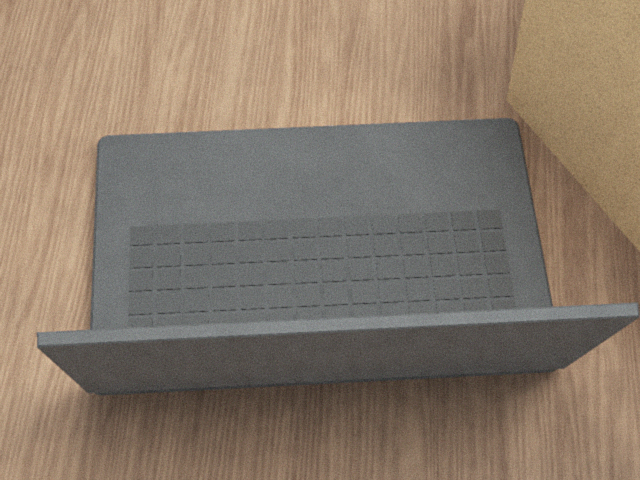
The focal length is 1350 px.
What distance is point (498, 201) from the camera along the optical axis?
3.185ft

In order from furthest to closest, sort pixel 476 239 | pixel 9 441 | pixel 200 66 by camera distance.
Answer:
pixel 200 66
pixel 476 239
pixel 9 441

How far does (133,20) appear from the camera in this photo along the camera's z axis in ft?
3.56

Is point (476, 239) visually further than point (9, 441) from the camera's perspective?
Yes

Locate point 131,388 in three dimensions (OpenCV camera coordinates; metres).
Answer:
(-0.122, 0.096, 0.873)

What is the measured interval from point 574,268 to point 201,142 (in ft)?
0.94

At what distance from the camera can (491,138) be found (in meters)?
1.00

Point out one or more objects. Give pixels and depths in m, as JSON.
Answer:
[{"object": "laptop", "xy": [319, 259], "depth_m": 0.941}]

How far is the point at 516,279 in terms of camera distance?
0.93 metres

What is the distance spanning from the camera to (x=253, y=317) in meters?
0.91

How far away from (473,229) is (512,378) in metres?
0.12

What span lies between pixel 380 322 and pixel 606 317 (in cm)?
11.9

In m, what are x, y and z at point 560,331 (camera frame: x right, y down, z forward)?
(0.132, 0.050, 0.742)

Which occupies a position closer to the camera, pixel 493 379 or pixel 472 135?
pixel 493 379

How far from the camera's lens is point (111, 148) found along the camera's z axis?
1.00m

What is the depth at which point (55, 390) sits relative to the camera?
35.22 inches

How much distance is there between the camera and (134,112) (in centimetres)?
103.1

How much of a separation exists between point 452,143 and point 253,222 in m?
0.16
